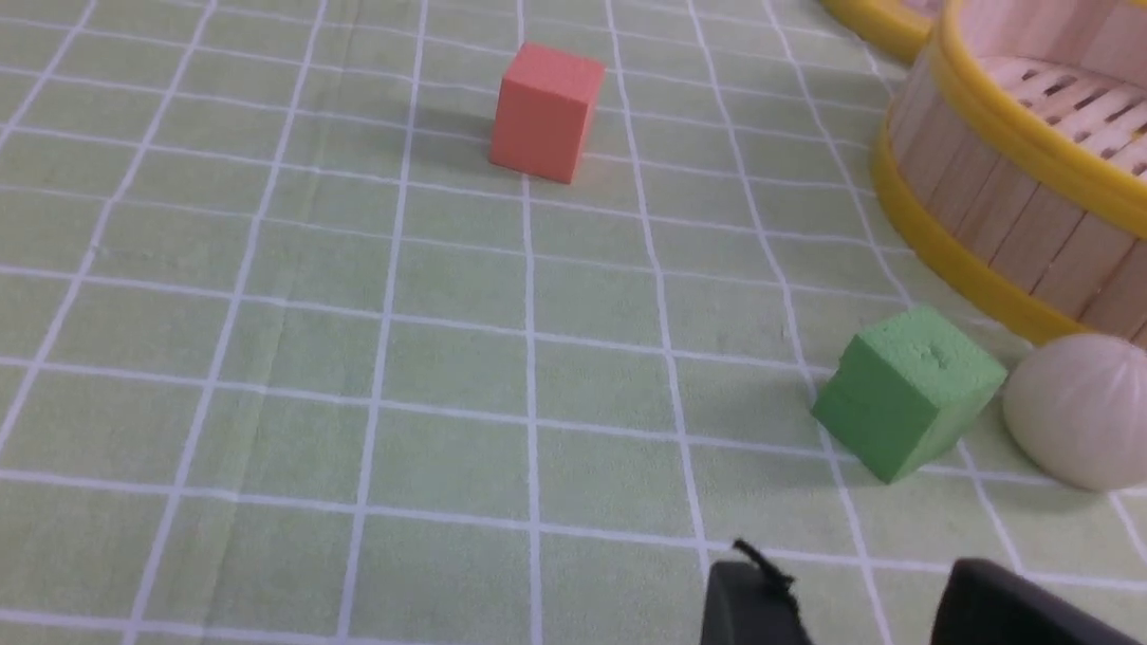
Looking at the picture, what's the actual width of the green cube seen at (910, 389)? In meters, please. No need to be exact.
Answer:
about 0.05 metres
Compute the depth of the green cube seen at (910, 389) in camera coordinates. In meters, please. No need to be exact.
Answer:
about 0.28 metres
